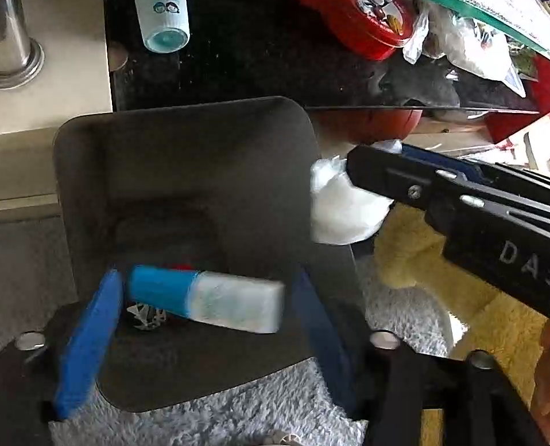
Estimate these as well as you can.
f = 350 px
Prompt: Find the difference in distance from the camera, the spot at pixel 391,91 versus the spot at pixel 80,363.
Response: 30cm

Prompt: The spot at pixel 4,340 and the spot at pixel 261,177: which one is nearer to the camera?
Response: the spot at pixel 261,177

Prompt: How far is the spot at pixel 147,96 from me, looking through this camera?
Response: 24cm

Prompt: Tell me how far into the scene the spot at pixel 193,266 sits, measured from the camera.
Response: 21cm

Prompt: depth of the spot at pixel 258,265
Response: 23cm

